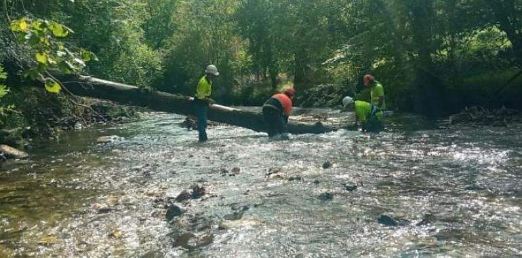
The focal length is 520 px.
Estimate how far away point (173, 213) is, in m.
8.016
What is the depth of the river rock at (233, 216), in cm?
783.2
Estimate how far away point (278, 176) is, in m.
10.516
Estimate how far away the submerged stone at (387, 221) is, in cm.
716.4
